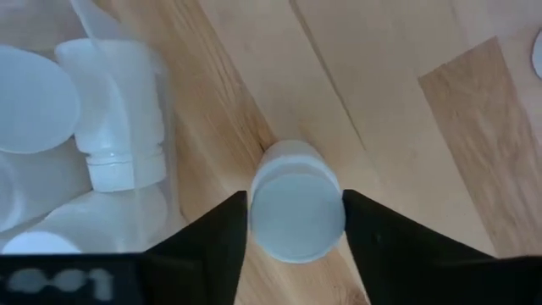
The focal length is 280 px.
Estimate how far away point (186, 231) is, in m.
0.070
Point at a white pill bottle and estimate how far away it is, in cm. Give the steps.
Pixel: (295, 207)
Opposite edges: (251, 201), (342, 201)
Apparent size = 342 - 251 = 91 px
Actual size ≈ 3.3 cm
Distance = focal length * actual size / apparent size = 280 * 3.3 / 91 = 10.2 cm
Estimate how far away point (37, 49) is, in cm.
16.2
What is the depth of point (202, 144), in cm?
16.8
